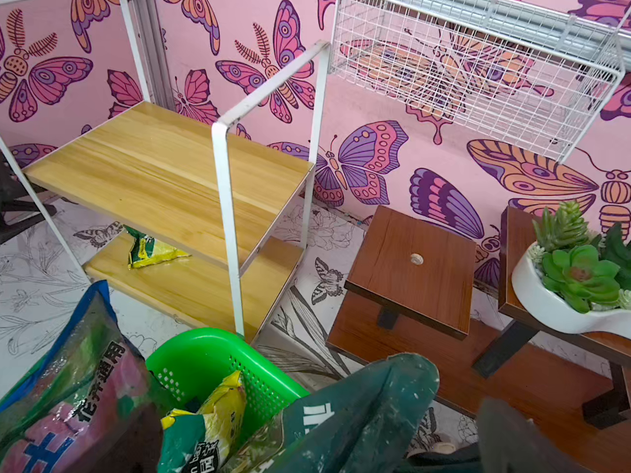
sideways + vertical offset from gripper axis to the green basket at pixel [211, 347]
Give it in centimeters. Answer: 13.7 to the left / 20.5 down
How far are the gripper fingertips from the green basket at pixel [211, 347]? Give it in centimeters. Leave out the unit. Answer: 34.1
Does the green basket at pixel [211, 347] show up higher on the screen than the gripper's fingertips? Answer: yes
